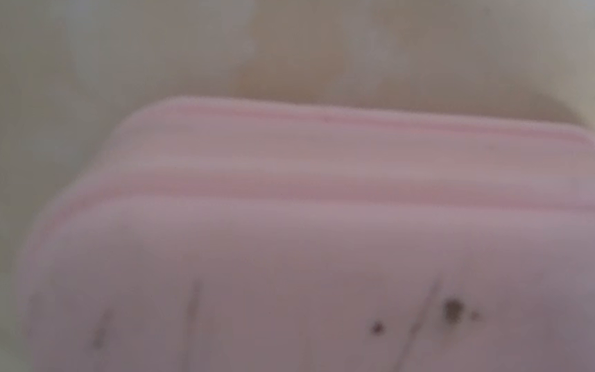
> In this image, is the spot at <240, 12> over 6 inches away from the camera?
no
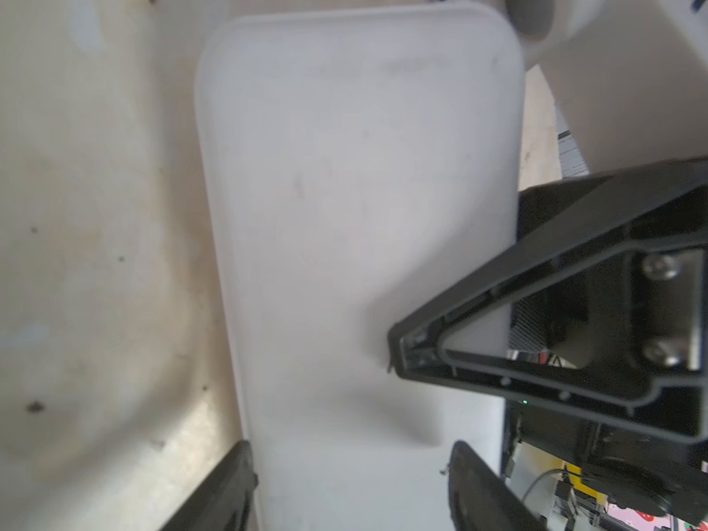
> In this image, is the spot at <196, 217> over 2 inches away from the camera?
yes
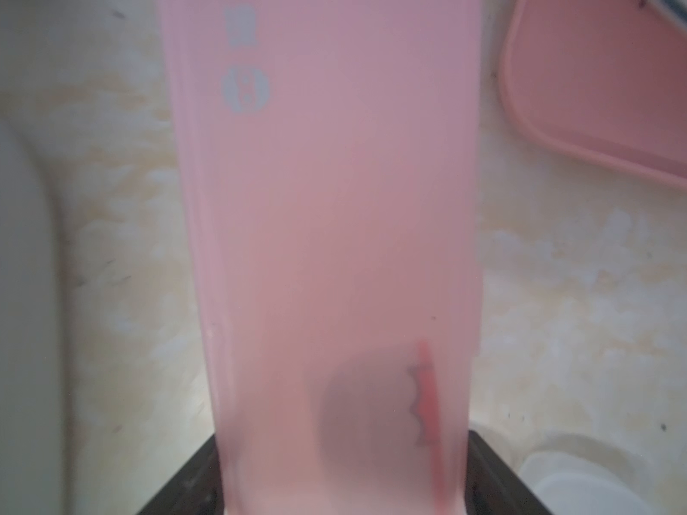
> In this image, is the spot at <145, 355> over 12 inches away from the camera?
no
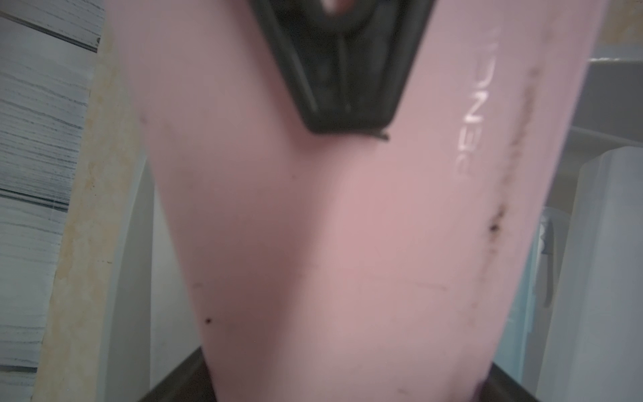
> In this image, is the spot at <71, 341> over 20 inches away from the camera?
no
